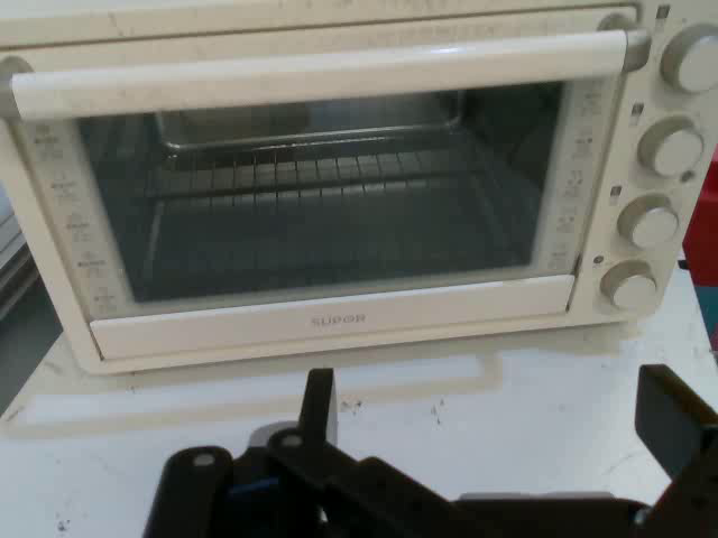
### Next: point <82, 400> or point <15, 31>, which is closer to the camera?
Point <15, 31>.

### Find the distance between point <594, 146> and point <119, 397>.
35.9 cm.

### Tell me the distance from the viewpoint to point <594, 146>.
43.6 cm.

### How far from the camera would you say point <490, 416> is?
44.1 cm.

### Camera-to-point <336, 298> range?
46.9 cm.

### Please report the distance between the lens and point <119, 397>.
47.3 cm.

